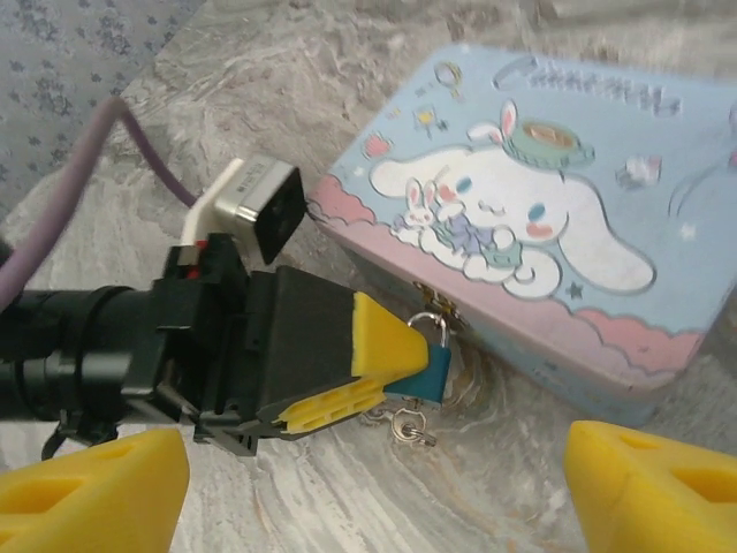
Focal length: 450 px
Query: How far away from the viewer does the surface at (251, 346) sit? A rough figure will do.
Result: around 0.17 m
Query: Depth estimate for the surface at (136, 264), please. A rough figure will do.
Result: around 0.38 m
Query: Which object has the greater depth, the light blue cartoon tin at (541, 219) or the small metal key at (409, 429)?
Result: the small metal key
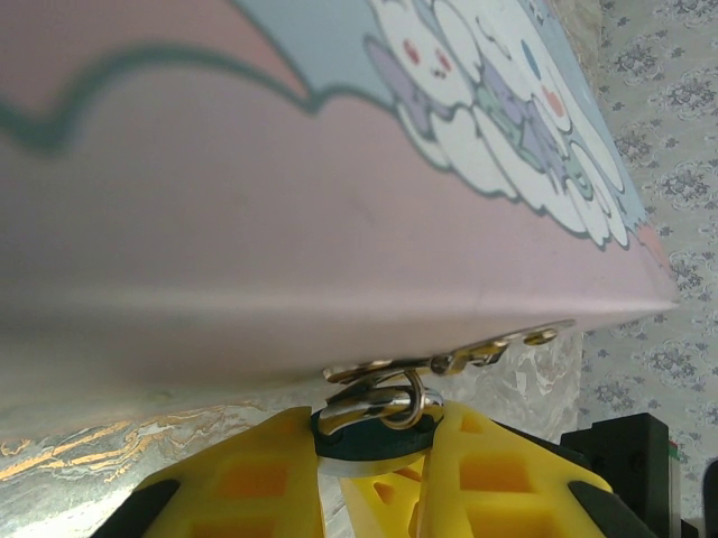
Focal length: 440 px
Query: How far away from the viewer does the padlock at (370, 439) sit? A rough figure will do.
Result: around 0.08 m
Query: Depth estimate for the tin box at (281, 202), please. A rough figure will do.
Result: around 0.04 m
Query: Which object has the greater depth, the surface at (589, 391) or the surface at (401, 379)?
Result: the surface at (589, 391)
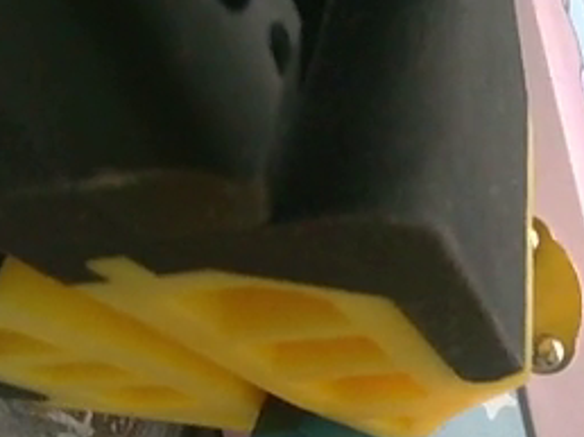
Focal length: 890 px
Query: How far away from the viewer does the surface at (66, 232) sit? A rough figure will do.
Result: around 0.05 m
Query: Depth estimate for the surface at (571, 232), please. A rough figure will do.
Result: around 0.12 m
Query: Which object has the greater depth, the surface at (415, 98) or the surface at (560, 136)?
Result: the surface at (560, 136)
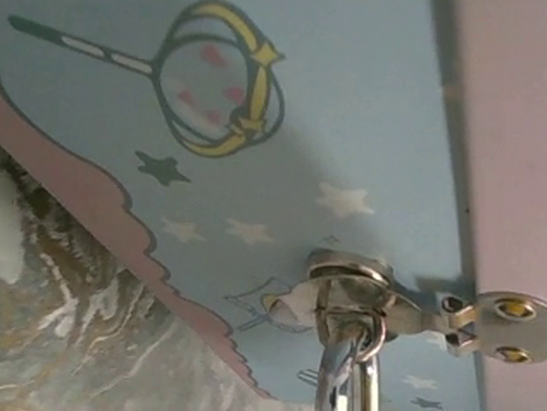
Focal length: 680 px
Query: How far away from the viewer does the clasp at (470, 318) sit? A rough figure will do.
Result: around 0.08 m
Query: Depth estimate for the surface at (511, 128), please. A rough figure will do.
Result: around 0.05 m
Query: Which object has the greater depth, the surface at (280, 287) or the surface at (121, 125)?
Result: the surface at (280, 287)
